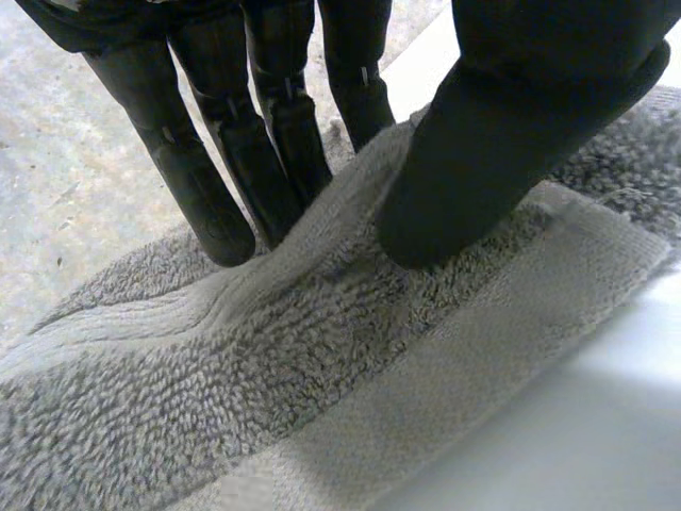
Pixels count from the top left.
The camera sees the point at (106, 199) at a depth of 449 millimetres.
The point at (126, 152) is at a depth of 459 millimetres.
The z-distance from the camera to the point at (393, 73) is 567 millimetres.
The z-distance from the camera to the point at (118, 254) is 455 millimetres.
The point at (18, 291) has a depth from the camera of 408 millimetres.
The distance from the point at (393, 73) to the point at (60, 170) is 419 millimetres.
